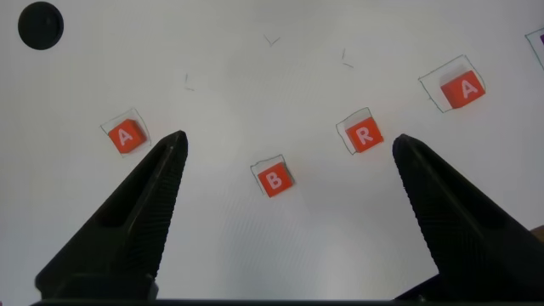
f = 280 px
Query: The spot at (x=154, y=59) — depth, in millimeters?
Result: 325 mm
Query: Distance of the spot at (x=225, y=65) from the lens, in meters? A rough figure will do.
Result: 0.32 m
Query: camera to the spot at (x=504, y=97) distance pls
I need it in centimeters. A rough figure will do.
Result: 30 cm
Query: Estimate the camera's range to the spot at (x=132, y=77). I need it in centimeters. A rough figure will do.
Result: 33 cm
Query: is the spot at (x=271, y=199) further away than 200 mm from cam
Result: yes
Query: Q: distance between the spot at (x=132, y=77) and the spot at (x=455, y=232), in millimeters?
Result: 347 mm
